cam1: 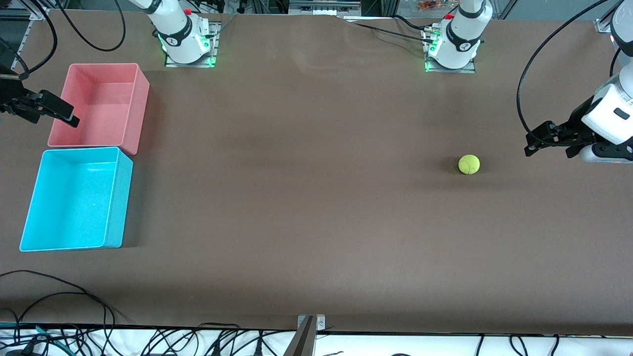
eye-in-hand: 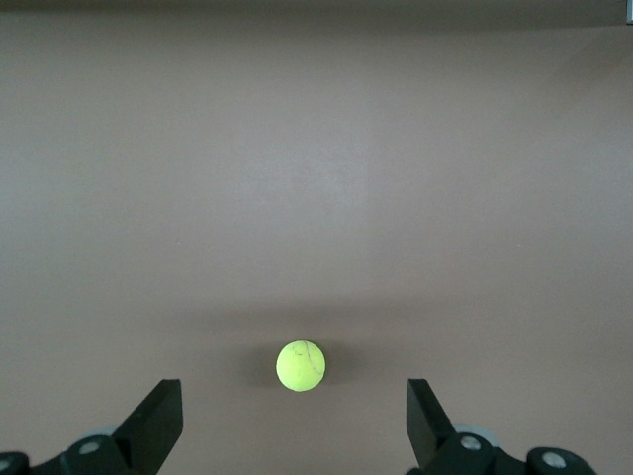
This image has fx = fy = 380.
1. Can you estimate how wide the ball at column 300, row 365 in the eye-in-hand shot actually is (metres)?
0.066m.
